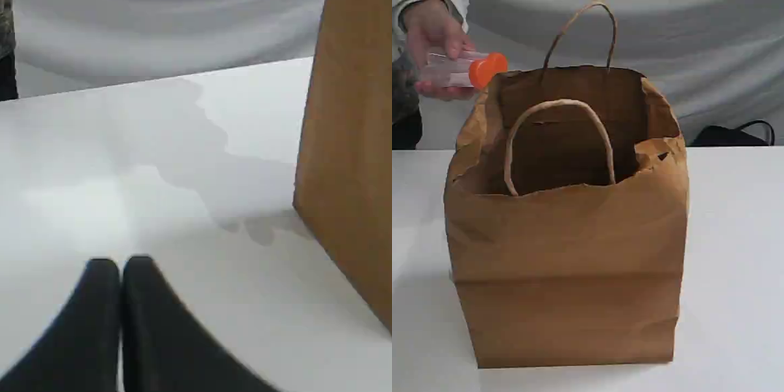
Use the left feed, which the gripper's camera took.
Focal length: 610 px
Operator: Distance, pixel column 58, row 87 to pixel column 174, row 127 in inches?
Robot: 32.5 inches
Operator: Give an estimate of the distance between pixel column 197, row 99 and pixel column 278, row 302. Measure in inches.
Robot: 12.1 inches
Operator: I need the actual distance from pixel column 248, row 201 to pixel column 206, row 57, not the on-screen one. Measure in inches.
Robot: 37.9 inches
Operator: Is pixel column 197, row 99 set back farther from the camera than pixel column 248, row 201? Yes or no?
Robot: yes
Operator: Tell me if pixel column 174, row 127 is nearer to the camera than 10 inches. Yes or no?
Robot: no
Operator: Quick one: depth of pixel column 206, row 57 in inches?
Robot: 55.1 inches
Operator: Pixel column 40, row 181 — depth in inches?
Robot: 20.5 inches
Operator: Say which is nearer to the lens: pixel column 278, row 302 or pixel column 58, row 87.
Robot: pixel column 278, row 302
